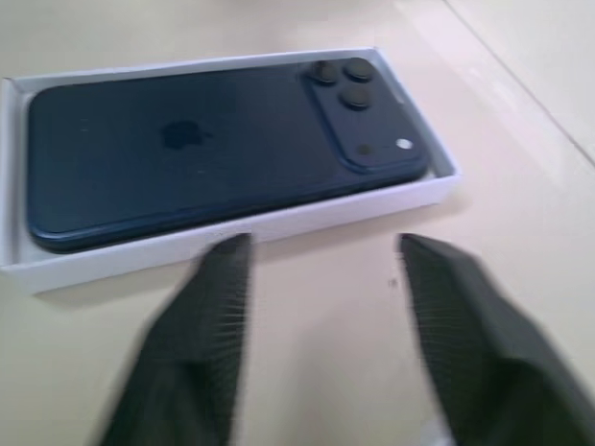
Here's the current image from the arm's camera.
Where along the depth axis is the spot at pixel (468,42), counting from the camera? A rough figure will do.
0.27 metres
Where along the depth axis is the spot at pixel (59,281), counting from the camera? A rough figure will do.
0.13 metres
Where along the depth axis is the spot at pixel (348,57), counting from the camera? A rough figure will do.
0.21 metres
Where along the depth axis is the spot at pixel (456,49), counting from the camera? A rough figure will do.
0.26 metres
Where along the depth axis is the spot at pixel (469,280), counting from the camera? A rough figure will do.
0.07 metres
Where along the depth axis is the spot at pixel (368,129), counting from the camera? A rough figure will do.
0.18 metres
